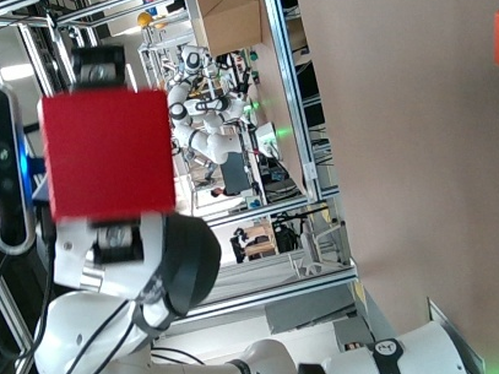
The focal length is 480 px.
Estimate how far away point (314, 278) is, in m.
1.63
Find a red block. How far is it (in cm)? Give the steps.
Pixel: (106, 157)
Endpoints: (101, 88), (115, 220)
Size in pixels = sqrt((115 - 101)^2 + (220 - 88)^2) = 133 px
Actual size ≈ 5.7 cm
Distance = focal length * actual size / size in pixels = 480 * 5.7 / 133 = 20.6 cm
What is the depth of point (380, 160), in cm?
101.3
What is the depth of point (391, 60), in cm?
81.0
